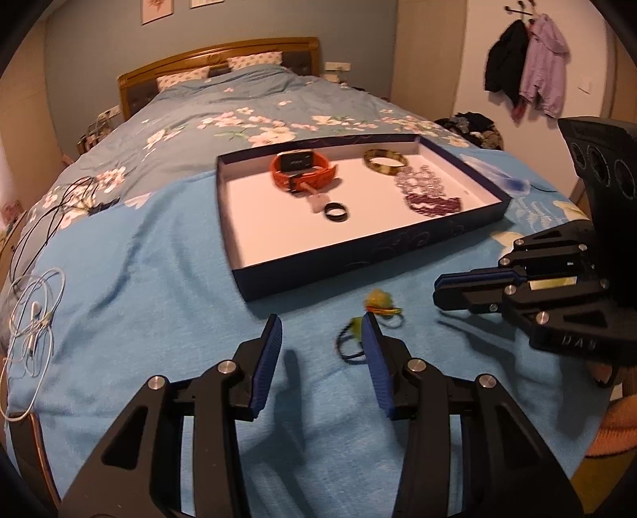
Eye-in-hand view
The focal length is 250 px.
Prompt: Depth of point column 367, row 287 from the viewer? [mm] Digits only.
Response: 167

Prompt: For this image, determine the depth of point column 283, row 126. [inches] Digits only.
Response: 22.7

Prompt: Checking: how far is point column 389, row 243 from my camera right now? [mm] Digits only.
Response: 171

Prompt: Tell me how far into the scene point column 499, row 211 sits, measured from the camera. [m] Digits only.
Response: 0.216

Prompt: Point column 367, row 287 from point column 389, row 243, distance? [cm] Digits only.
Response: 3.5

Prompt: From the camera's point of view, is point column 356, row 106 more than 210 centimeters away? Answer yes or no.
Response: no

